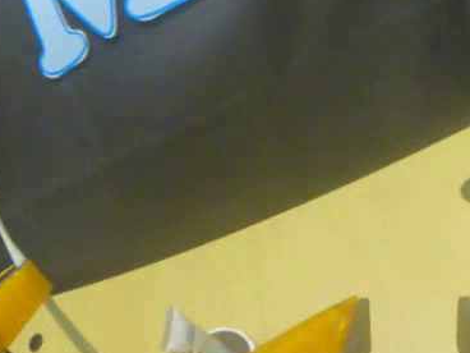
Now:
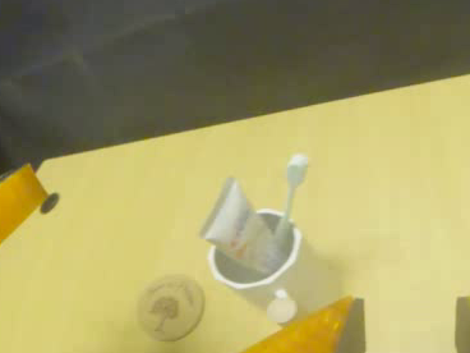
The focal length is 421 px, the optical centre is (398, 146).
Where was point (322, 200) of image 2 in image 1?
[266, 310]
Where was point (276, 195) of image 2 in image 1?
[225, 312]
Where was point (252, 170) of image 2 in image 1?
[205, 300]
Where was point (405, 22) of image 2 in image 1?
[303, 136]
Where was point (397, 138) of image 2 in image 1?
[325, 247]
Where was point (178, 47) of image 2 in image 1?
[106, 193]
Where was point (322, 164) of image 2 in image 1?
[265, 284]
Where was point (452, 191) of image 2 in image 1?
[385, 286]
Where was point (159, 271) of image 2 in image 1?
out of view
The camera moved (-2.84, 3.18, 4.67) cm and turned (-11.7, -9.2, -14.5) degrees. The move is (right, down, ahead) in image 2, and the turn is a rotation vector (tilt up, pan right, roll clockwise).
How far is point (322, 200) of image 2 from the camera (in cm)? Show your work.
Same point in image 1: (266, 310)
Lens distortion: too large to triangulate
Depth ≈ 45.2 cm
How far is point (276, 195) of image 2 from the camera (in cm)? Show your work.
Same point in image 1: (225, 312)
Lens distortion: too large to triangulate
Depth ≈ 47.1 cm
